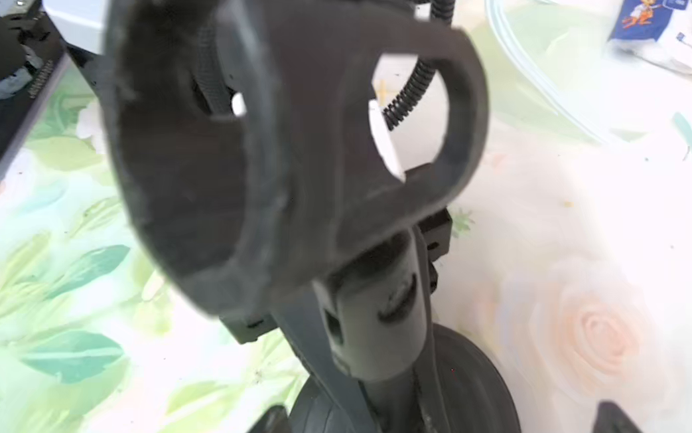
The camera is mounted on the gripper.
- Am I right that pixel (x=509, y=58) is closer to the camera than pixel (x=575, y=362), or not?
[a] No
[b] Yes
- [a]
- What's the distance from my viewpoint to pixel (x=453, y=373)?
[a] 24 cm
[b] 11 cm
- [a]
- quick check: pixel (x=572, y=293) or pixel (x=518, y=87) closer to cam?
[a] pixel (x=572, y=293)
[b] pixel (x=518, y=87)
- [a]
- depth check: pixel (x=27, y=135) vs pixel (x=580, y=273), which is farther
[a] pixel (x=27, y=135)
[b] pixel (x=580, y=273)
- [a]
